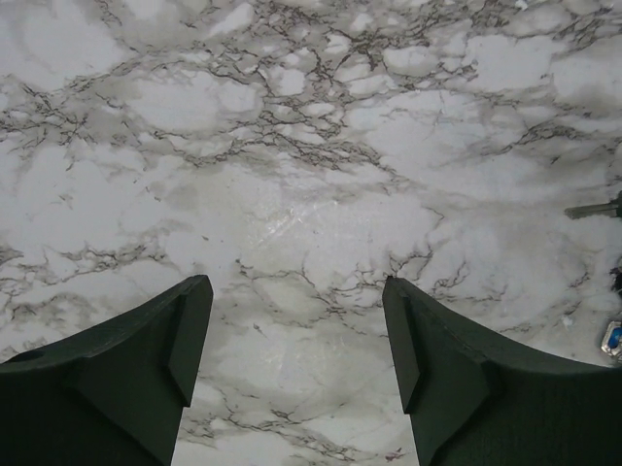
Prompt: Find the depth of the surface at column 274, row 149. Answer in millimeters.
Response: 297 millimeters

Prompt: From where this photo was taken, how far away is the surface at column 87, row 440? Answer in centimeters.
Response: 7.0 centimeters

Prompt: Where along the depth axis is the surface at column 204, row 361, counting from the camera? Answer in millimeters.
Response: 305 millimeters

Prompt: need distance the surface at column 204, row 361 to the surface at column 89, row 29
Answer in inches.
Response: 12.0 inches

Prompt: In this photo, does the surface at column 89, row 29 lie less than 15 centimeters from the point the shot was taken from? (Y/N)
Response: N

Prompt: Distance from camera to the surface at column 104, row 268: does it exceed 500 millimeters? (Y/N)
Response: N

